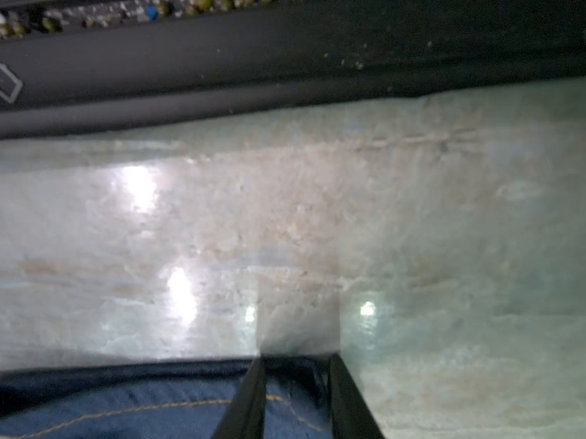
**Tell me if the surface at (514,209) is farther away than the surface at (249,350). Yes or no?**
No

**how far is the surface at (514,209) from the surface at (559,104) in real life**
1 in

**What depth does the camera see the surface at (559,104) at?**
2 in

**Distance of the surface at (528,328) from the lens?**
3 in

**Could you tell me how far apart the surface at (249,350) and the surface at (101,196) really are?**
3 in

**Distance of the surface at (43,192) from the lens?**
3 in

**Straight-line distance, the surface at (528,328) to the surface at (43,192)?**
6 in

